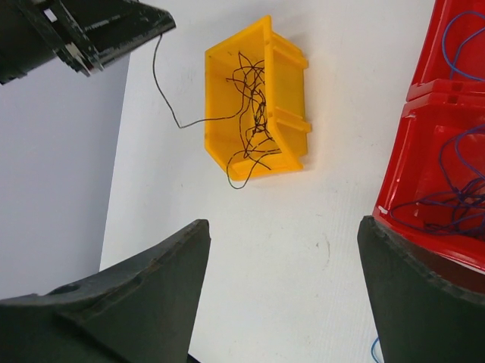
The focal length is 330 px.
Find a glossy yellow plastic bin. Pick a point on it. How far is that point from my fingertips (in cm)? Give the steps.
Where the fingertips would meet: at (283, 223), depth ≈ 14.9 cm
Glossy yellow plastic bin: at (256, 43), depth ≈ 42.1 cm
Ahead = object depth - fingertip depth = 42.1 - 14.9 = 27.2 cm
Right of the fingertips ≈ -3.8 cm
Down from the fingertips ≈ -20.0 cm
Straight-line distance = sqrt(ahead^2 + right^2 + down^2) = sqrt(27.2^2 + (-3.8)^2 + (-20.0)^2) = 34.0 cm
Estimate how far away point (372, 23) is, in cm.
38.3
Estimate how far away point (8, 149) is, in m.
0.652
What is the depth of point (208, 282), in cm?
52.2
